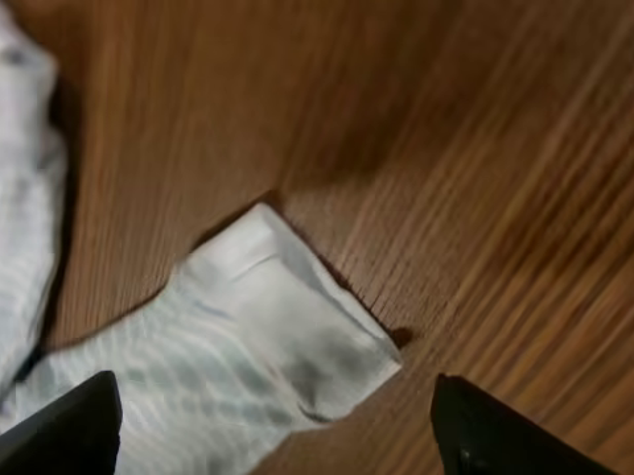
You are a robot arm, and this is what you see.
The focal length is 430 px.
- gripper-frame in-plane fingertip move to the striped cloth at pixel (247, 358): Left: 0.015 metres; down: 0.039 metres.
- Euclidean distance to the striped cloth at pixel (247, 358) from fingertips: 0.070 metres.
